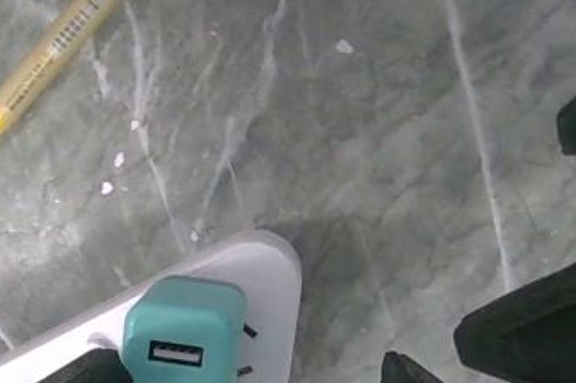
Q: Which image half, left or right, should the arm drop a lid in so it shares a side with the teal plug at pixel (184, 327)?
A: Left
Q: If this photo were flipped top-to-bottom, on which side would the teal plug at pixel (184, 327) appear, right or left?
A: Left
